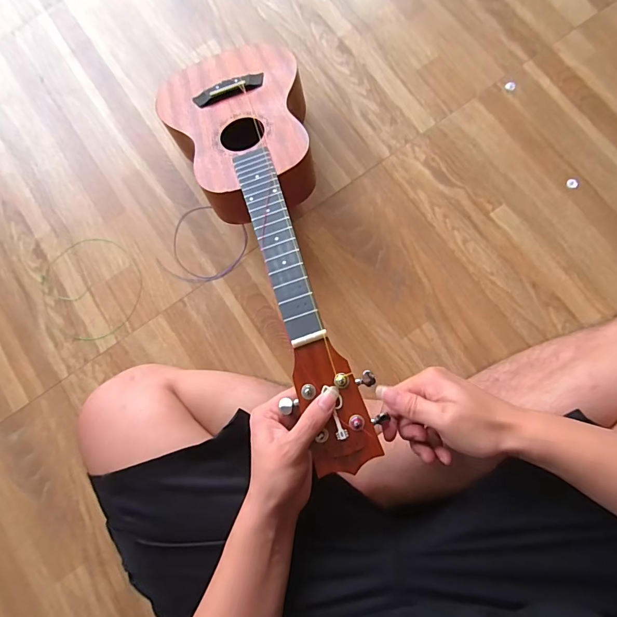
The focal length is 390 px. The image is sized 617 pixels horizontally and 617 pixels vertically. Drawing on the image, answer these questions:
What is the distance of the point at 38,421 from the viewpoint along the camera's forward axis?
0.58 m

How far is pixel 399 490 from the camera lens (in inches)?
16.61

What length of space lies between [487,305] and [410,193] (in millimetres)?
203

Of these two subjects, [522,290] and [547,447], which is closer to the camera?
[547,447]

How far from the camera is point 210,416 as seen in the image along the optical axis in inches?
16.77

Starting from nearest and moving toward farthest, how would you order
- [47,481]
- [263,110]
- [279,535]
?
[279,535], [263,110], [47,481]

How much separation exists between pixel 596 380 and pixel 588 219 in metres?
0.32

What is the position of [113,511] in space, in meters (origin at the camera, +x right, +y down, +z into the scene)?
(-0.204, 0.213, 0.403)

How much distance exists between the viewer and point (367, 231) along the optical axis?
1.918 ft

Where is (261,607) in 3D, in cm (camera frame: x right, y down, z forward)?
(-4.0, 25.4, 32.7)

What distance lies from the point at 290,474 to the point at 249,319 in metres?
0.28

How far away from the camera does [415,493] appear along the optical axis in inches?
16.36

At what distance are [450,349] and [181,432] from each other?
37.1 centimetres

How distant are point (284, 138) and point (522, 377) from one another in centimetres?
38.8

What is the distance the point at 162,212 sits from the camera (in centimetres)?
61.3

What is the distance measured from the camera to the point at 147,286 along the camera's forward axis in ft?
1.96

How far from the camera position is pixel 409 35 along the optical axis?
24.81 inches

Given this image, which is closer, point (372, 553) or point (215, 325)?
point (372, 553)

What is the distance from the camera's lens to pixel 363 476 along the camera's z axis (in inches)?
17.12

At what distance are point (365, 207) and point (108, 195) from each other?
1.354 ft

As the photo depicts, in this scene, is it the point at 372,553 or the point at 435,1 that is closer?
the point at 372,553

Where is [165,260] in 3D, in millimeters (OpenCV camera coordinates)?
(-222, -74, 600)

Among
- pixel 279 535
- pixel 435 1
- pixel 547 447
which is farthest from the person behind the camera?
pixel 435 1
